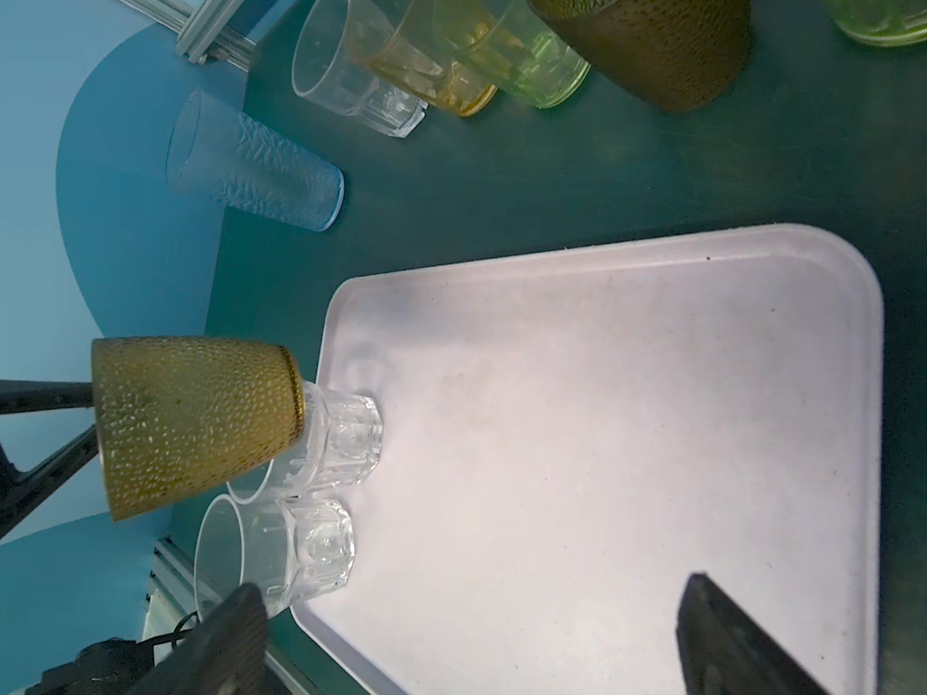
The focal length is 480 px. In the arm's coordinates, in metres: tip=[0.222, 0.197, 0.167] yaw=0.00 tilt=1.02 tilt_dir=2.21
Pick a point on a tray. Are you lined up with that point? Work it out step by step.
Tray: pixel (628, 399)
Where the gripper would land if it went straight down: (707, 538)
Gap right in the image ≈ -0.028 m
Gap up in the image ≈ 0.059 m
Image right, in the arm's axes = (cos(yaw), sin(yaw)) = (cos(0.00), sin(0.00)) = (1.000, 0.000)
Image up, in the arm's axes = (-sin(yaw), cos(yaw)) = (0.000, 1.000)
Move = gap right × image right + gap up × image up = -0.028 × (1.000, 0.000) + 0.059 × (0.000, 1.000) = (-0.028, 0.059) m
Goal = tip + move = (0.222, 0.197) + (-0.028, 0.059) = (0.194, 0.256) m
Length of the move = √((-0.028)² + 0.059²) = 0.065 m
Lined up (within 0.02 m)? 0.065 ≥ 0.02, so no
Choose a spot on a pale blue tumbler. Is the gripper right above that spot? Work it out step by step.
Pale blue tumbler: pixel (234, 162)
Where the gripper would land if it went straight down: (707, 538)
Gap right in the image ≈ -0.299 m
Gap up in the image ≈ 0.264 m
Image right, in the arm's axes = (cos(yaw), sin(yaw)) = (cos(0.00), sin(0.00)) = (1.000, 0.000)
Image up, in the arm's axes = (-sin(yaw), cos(yaw)) = (0.000, 1.000)
Move = gap right × image right + gap up × image up = -0.299 × (1.000, 0.000) + 0.264 × (0.000, 1.000) = (-0.299, 0.264) m
Goal = tip + move = (0.222, 0.197) + (-0.299, 0.264) = (-0.077, 0.461) m
Length of the move = √((-0.299)² + 0.264²) = 0.399 m
Lined up (within 0.02 m)? 0.399 ≥ 0.02, so no
